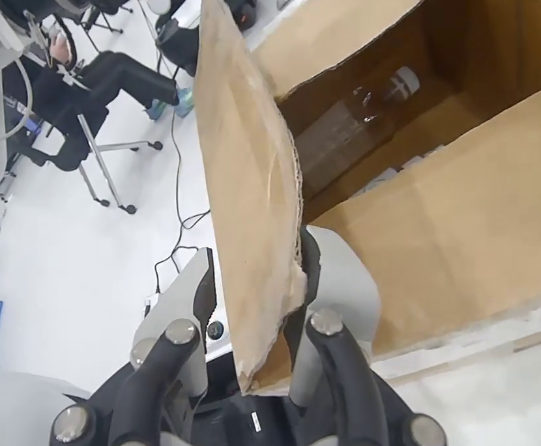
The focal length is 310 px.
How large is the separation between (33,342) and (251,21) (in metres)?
2.585

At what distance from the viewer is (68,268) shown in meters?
2.154

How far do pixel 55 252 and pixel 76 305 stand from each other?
74.3cm

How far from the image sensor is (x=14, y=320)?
2325mm

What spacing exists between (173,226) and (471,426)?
1622 millimetres

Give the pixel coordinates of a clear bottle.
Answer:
(365, 109)

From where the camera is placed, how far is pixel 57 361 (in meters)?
1.771

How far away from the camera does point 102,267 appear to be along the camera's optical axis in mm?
1928

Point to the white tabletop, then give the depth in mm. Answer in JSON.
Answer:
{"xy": [534, 445], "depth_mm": 194}

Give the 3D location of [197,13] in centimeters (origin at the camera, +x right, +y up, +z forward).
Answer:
(-43.9, 122.0, 189.9)

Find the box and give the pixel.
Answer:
(502, 229)

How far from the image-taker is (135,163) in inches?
88.40

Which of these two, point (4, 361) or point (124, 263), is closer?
point (124, 263)

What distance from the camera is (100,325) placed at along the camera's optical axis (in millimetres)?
1690

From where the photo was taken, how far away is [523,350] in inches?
8.71

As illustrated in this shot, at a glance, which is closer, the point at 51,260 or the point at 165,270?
the point at 165,270

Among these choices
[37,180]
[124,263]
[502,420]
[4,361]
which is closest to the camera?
[502,420]

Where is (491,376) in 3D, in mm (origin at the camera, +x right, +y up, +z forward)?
(169, -117, 226)

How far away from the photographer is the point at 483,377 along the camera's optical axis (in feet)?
0.750

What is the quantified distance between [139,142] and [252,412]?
200.3 centimetres
